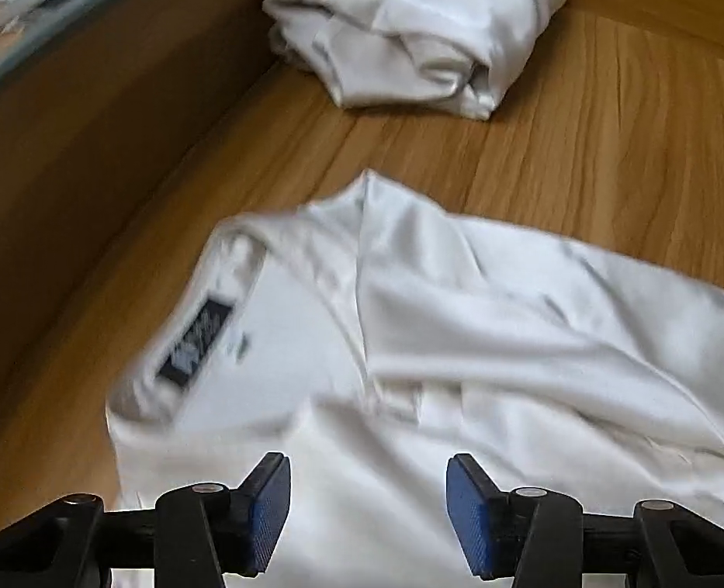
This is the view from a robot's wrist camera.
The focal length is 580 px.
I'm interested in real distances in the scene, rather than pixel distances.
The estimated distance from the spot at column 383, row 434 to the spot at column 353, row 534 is 0.042 meters.
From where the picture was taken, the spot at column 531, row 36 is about 0.360 meters away.
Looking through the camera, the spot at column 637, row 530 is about 0.080 meters away.
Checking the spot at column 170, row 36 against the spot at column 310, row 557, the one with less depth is the spot at column 310, row 557.
